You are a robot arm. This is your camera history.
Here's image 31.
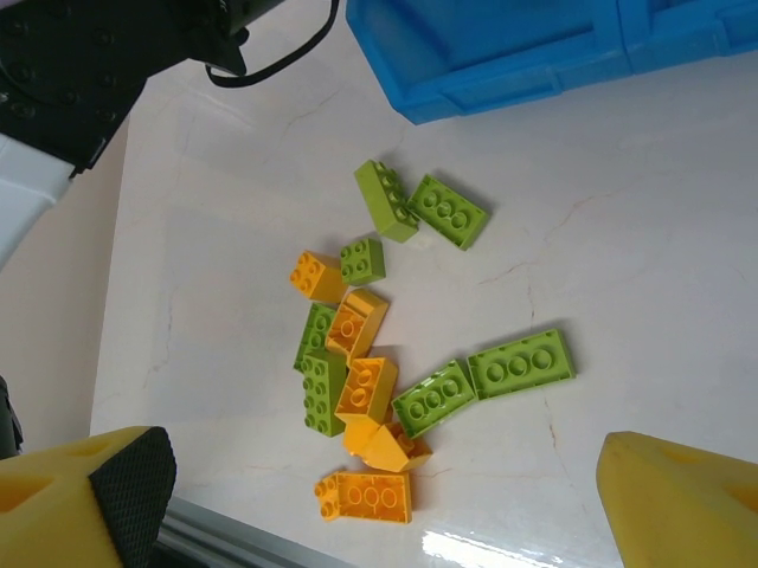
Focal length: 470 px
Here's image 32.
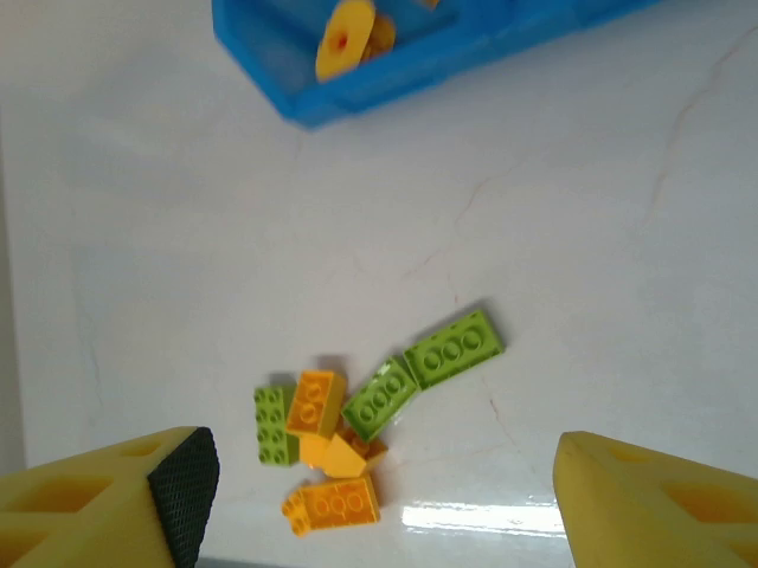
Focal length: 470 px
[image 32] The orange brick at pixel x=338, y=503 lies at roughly 0.34 meters from the camera.
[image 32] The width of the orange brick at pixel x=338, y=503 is 0.04 meters.
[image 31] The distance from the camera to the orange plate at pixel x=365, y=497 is 0.34 meters.
